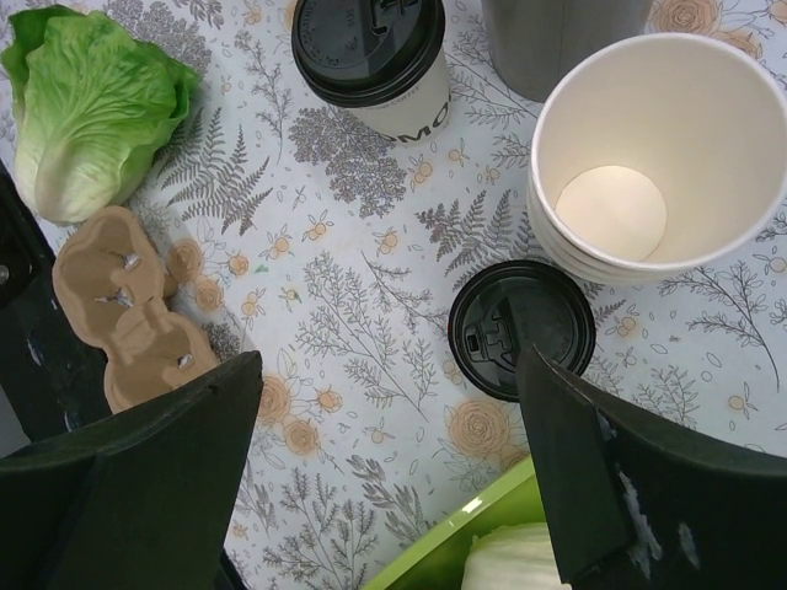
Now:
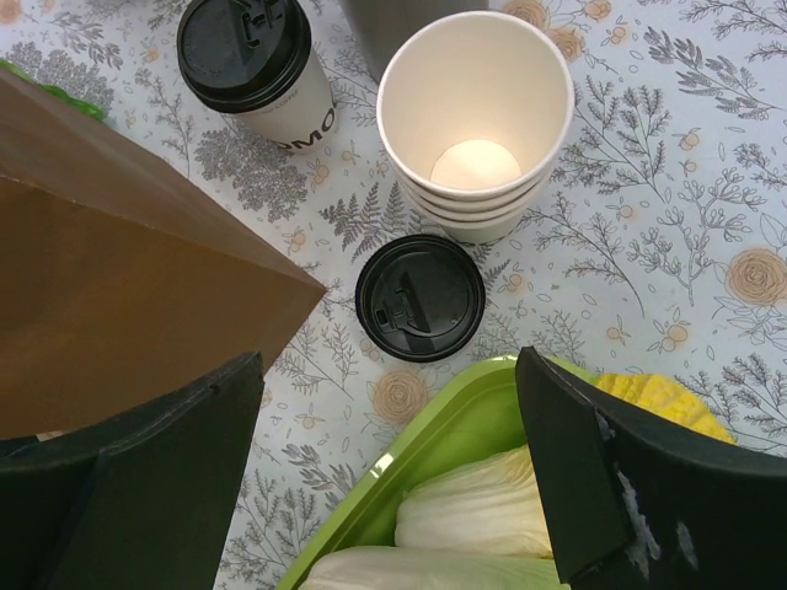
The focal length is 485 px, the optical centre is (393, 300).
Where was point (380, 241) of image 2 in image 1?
[480, 256]
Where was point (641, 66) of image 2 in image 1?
out of view
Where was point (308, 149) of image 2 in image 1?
[412, 143]
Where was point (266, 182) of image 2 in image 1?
[361, 173]
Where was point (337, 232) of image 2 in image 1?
[433, 240]
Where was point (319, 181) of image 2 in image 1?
[420, 179]
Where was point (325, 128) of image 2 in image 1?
[436, 124]
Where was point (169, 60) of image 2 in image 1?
[271, 24]
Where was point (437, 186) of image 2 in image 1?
[596, 251]
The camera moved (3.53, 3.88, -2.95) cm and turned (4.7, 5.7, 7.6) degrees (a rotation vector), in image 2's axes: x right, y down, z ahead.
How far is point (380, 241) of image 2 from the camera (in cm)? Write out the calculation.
In image 1: (480, 256)
Lens distortion: small
With the camera's turn undone = (480, 256) rotated by (-4.7, -5.7, -7.6) degrees = (427, 288)
Shift in x = 427 - 380 = 47 px
Pixels from centre = 427 - 393 = 34 px
Depth = (focal length * move right - pixels from centre * move ahead) / shift = (485 * 3.53 - 34 * (-2.95)) / 47 = (1712.05 - (-100.3)) / 47 = 1812.35 / 47 = 38.6 cm
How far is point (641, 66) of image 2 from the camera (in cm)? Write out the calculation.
In image 1: out of view, so can't triangulate
Depth: about 36.0 cm
